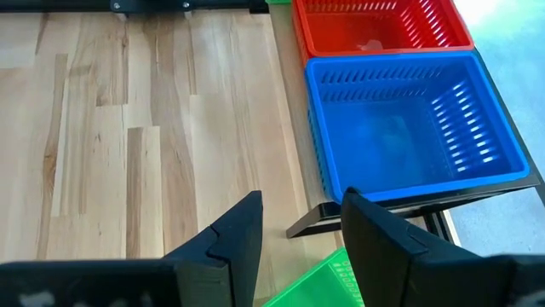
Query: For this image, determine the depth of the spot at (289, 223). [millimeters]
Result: 381mm.
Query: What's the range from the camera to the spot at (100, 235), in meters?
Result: That's 0.34m.
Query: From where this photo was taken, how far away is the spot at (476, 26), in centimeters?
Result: 190cm or so.
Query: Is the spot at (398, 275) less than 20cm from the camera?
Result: Yes
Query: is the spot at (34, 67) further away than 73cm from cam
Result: No
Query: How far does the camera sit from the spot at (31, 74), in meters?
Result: 0.41m or so.
